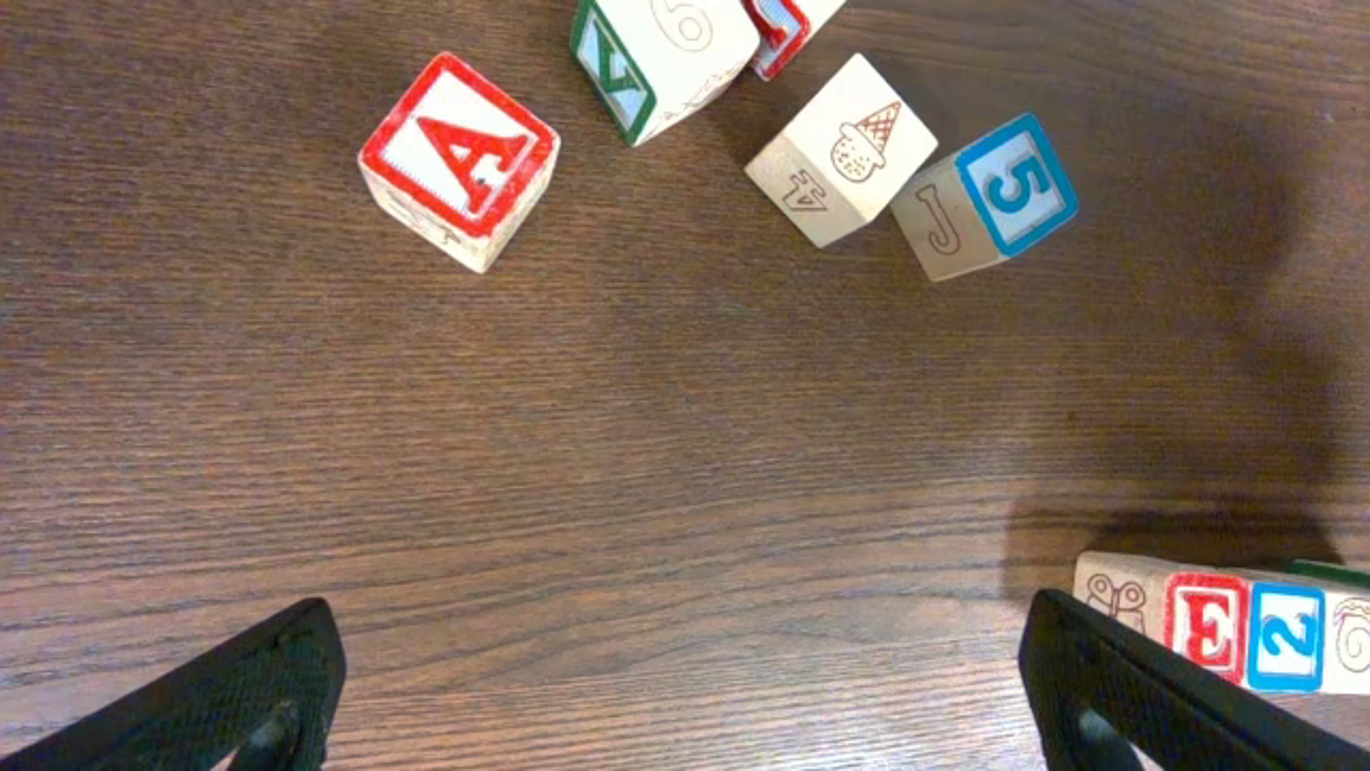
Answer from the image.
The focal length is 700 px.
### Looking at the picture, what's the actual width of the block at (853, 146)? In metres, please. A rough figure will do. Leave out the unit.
0.04

